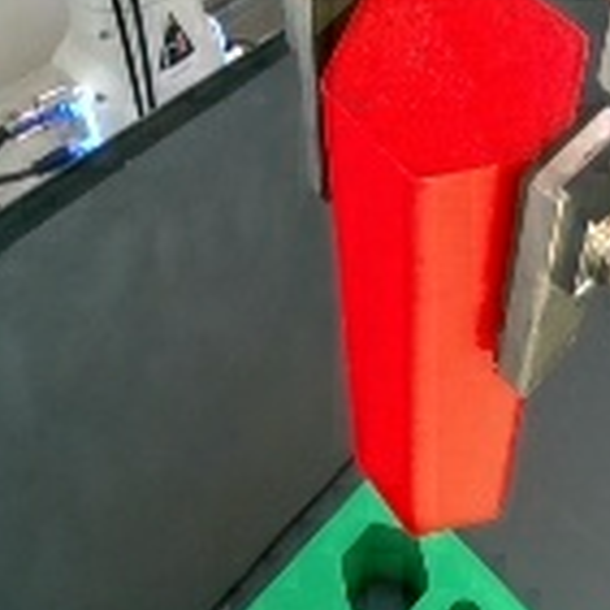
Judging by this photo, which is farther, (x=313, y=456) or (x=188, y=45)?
(x=188, y=45)

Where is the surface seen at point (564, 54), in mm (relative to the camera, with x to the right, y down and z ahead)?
(48, -35, 123)

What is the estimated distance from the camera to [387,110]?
0.122 meters

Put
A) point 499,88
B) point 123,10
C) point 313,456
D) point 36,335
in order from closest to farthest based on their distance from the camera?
point 499,88, point 36,335, point 313,456, point 123,10

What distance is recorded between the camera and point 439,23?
0.432 ft

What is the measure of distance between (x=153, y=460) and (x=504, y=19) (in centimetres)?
34.6

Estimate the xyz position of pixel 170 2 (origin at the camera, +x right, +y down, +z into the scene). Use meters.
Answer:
(-0.110, -0.189, 0.603)

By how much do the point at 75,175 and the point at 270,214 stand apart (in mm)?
123

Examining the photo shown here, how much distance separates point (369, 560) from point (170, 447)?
0.137m

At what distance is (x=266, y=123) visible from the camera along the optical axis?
48.2cm

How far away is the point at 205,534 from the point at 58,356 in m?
0.121

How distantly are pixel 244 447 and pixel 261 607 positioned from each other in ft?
0.304

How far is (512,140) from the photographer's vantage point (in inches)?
4.53

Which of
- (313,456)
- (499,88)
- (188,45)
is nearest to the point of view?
(499,88)

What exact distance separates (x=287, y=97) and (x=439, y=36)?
370 mm

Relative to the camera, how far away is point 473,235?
0.389 feet

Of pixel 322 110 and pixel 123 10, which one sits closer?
pixel 322 110

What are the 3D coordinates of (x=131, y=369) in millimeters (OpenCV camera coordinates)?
(-104, 31, 429)

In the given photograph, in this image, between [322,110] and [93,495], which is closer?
[322,110]

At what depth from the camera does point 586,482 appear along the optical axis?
0.463m

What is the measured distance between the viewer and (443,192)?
113 millimetres

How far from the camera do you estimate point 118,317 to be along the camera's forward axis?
1.405 ft

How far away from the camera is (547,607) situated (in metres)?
0.414
